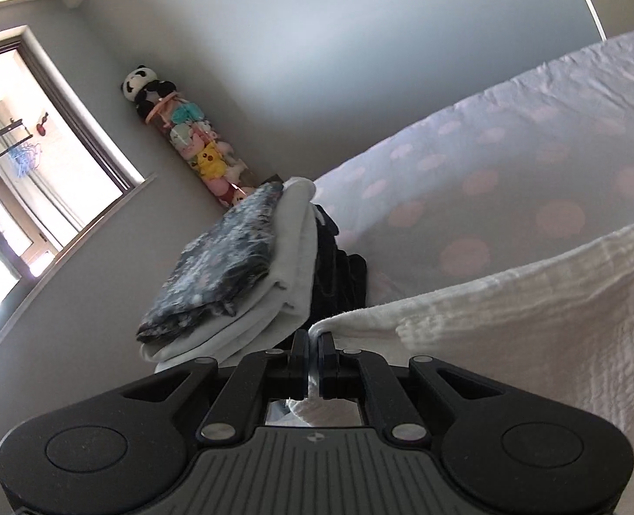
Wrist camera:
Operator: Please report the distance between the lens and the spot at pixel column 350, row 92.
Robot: 153.8 cm
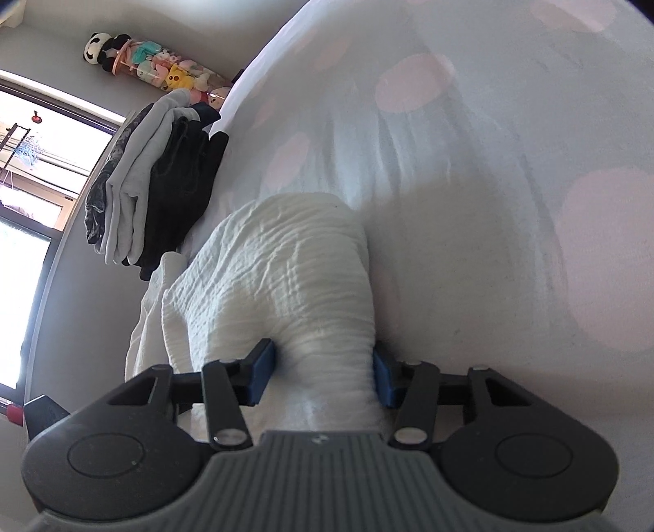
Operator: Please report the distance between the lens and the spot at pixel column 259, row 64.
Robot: 66.2 cm
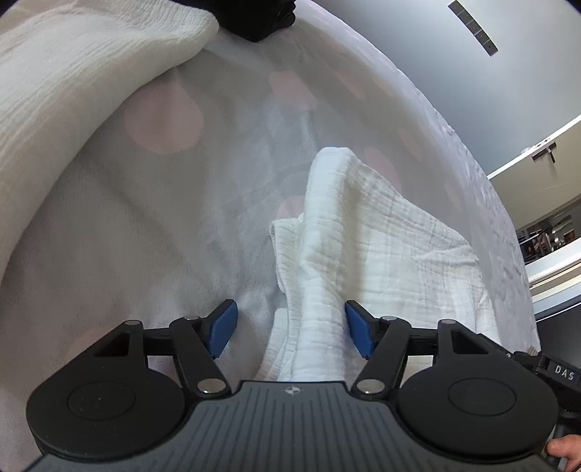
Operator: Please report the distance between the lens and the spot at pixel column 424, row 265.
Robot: 17.1 cm
